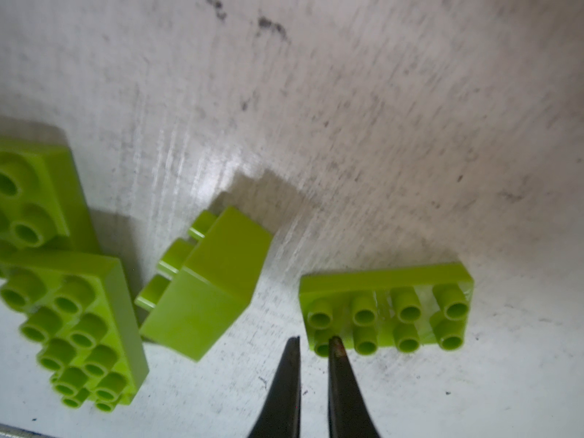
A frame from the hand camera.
1. Tell me the distance from the camera to the flat green brick at pixel (387,315). Reply in plain English.
By my estimate, the flat green brick at pixel (387,315) is 93 millimeters from the camera.
2. Camera-wise, the spot at (569,243) or the spot at (33,348), which is closer? Reply in plain English.
In this photo, of the spot at (569,243) and the spot at (33,348), the one closer to the camera is the spot at (569,243).
3. Is the spot at (118,18) less than 30 millimeters out from the lens? Yes or no?
no
4. What distance separates the spot at (488,390) from the camera? Reply in plain English.
From the lens, the spot at (488,390) is about 129 millimeters away.
5. Does the spot at (361,418) fall at a range of less than 90 millimeters from the camera? Yes or no?
yes
